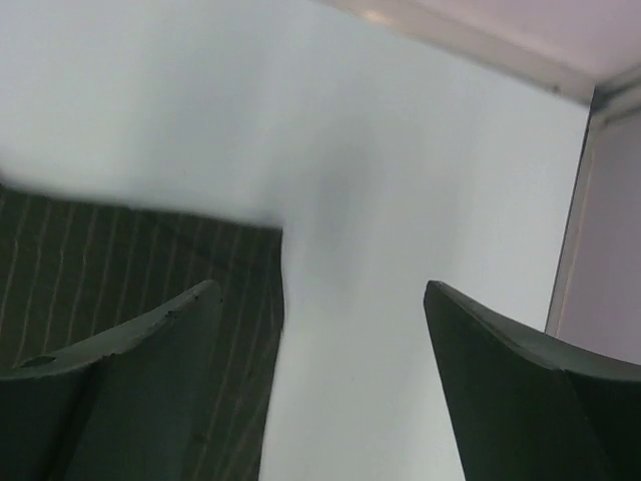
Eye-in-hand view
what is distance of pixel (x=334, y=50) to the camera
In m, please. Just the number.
0.288
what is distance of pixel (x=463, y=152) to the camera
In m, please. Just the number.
0.306
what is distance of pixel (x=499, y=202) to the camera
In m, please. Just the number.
0.310
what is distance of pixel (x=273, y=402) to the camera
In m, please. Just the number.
0.262
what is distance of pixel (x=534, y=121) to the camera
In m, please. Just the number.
0.321
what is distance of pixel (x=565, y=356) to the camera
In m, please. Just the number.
0.077
